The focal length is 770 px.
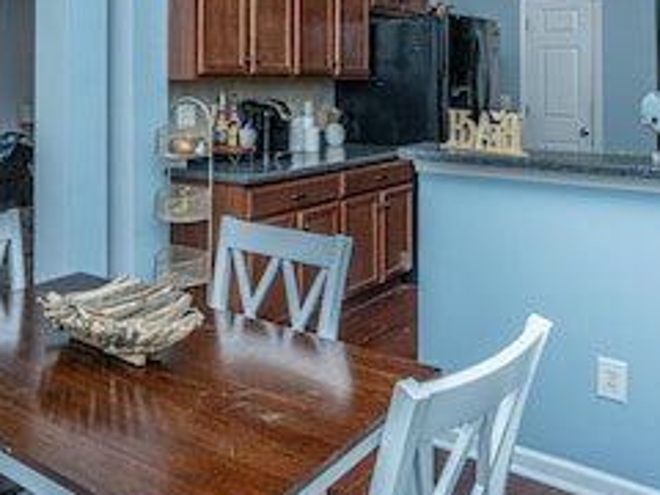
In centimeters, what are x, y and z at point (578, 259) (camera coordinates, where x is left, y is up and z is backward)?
(-77, -2, -264)

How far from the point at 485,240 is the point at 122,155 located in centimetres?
170

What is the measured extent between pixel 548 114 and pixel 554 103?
99mm

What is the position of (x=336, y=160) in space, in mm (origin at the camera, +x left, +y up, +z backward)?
(-20, 498, -4304)

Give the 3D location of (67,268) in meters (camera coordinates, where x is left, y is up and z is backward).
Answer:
(1.16, -0.09, -3.29)

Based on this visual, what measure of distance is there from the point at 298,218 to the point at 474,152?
1.30m

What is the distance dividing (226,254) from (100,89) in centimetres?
150

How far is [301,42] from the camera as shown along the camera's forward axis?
430 cm

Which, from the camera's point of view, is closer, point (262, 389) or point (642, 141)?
point (262, 389)

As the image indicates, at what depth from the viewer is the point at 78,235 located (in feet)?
10.9

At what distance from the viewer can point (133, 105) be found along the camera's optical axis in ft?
11.3

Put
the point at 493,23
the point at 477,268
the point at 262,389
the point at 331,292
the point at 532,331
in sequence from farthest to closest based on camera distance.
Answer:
1. the point at 493,23
2. the point at 477,268
3. the point at 331,292
4. the point at 262,389
5. the point at 532,331

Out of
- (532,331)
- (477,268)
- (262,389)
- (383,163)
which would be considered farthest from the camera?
(383,163)

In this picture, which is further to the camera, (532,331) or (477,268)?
(477,268)

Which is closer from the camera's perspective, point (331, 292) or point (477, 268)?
point (331, 292)

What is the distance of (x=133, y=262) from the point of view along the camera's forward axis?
142 inches

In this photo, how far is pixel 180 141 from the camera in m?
3.56

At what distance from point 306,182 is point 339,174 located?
12.2 inches

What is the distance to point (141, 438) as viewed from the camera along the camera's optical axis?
130cm

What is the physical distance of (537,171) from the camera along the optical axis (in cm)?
264

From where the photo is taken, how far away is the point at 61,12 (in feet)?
10.1

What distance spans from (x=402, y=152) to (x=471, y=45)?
261cm

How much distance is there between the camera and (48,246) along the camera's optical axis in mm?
3345
